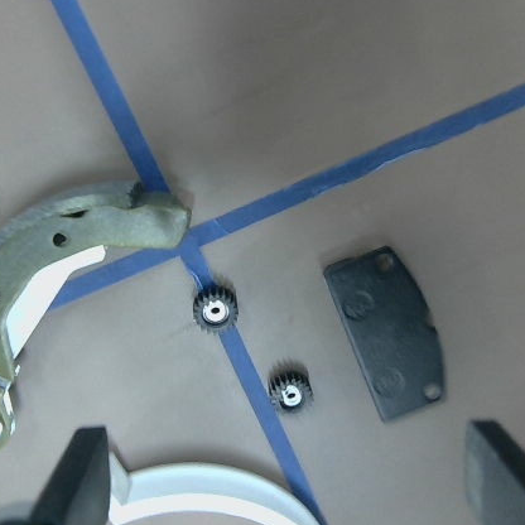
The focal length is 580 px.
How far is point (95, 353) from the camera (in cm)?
30.3
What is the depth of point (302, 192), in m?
0.28
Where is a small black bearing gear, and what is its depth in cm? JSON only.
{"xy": [215, 306], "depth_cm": 29.0}
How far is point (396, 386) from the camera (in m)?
0.30
